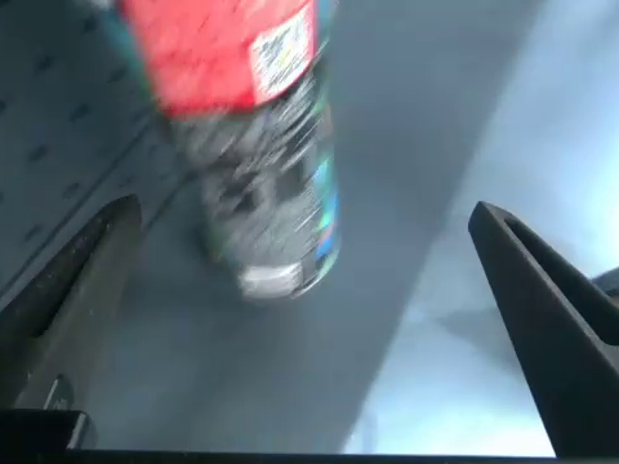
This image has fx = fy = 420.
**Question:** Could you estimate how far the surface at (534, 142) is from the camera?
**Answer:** 28.5 centimetres

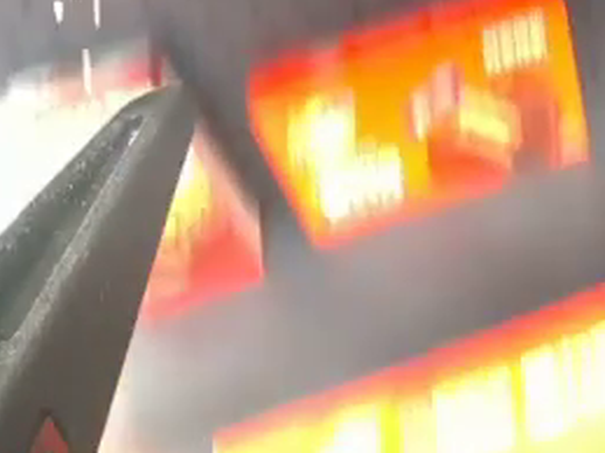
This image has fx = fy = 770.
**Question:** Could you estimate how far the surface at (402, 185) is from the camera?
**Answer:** 46.2 centimetres

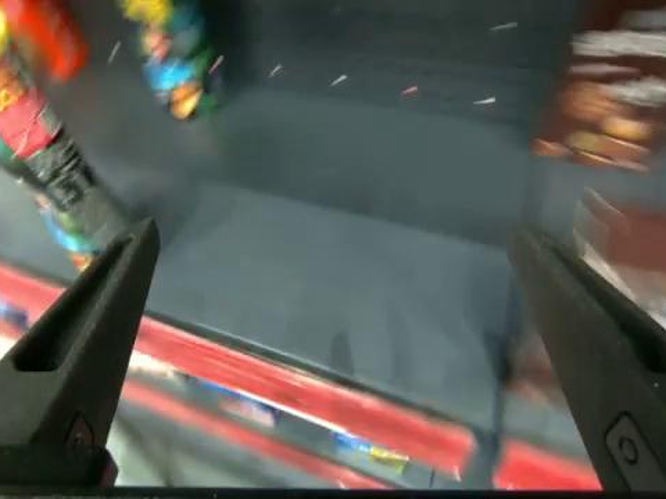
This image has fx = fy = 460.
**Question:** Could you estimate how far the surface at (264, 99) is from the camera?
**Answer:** 49.4 centimetres

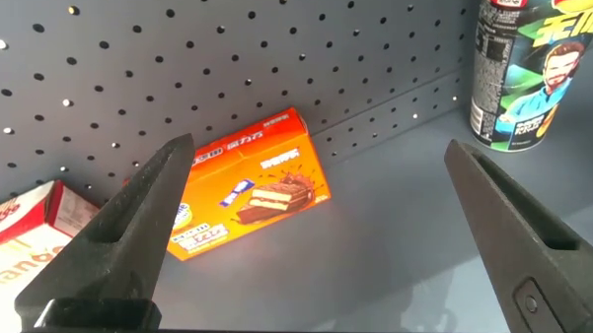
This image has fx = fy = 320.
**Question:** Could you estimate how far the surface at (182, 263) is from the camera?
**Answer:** 34.9 centimetres

